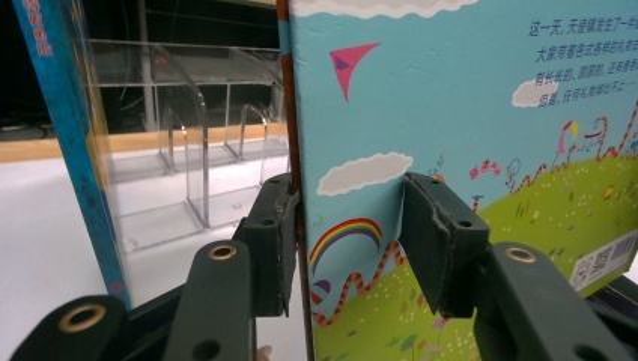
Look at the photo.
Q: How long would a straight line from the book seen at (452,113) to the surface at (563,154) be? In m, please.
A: About 0.105 meters apart.
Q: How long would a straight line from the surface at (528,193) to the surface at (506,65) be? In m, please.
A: About 0.083 meters apart.
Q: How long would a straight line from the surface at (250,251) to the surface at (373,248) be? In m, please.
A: About 0.046 meters apart.
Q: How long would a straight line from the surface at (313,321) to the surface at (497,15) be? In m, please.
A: About 0.107 meters apart.
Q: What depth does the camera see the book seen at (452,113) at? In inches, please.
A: The depth is 3.9 inches.
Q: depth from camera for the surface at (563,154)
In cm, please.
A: Roughly 16.4 centimeters from the viewpoint.
